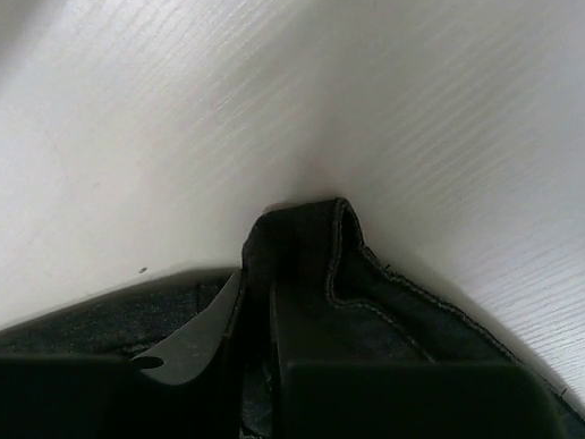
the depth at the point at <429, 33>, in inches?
4.1
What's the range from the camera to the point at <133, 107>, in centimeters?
11.7
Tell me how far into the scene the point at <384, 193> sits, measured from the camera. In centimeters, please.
13.6
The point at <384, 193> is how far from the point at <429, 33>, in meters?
0.047
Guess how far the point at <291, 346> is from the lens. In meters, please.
0.082
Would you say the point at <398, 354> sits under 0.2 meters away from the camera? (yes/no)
yes
